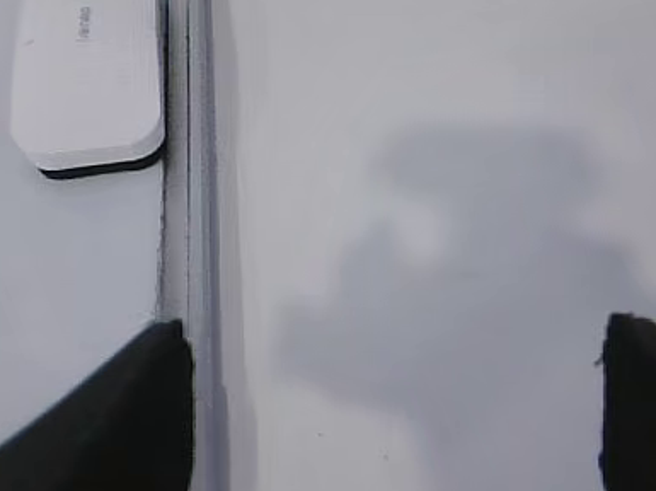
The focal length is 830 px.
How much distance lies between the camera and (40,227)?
0.376 m

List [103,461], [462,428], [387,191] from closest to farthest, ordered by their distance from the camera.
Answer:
[103,461] → [462,428] → [387,191]

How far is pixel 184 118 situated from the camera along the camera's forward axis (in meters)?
0.398

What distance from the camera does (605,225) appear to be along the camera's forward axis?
36.7 centimetres

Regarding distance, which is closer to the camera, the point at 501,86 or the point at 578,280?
the point at 578,280

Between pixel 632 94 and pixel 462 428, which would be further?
pixel 632 94

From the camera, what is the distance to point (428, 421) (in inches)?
12.83

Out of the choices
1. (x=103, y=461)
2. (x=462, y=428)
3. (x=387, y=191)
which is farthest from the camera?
(x=387, y=191)

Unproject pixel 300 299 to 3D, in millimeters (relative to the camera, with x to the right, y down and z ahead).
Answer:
(-11, 23, 357)

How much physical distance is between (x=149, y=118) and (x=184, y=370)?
0.864 feet

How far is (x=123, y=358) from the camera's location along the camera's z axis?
10.7cm

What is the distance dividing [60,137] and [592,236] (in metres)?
0.233

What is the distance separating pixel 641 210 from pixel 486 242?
74 mm

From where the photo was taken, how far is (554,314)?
0.346 meters

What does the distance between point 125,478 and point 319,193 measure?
11.51 inches

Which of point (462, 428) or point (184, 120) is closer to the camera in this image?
point (462, 428)

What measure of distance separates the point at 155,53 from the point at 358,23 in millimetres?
115

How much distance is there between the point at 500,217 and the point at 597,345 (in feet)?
0.236

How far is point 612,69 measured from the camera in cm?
41.5

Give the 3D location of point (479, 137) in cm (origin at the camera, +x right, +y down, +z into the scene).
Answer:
(7.3, -5.2, 39.7)

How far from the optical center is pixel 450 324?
13.65 inches

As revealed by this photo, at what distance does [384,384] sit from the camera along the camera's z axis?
0.335 meters

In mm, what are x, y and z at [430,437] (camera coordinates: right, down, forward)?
(39, 73, 323)
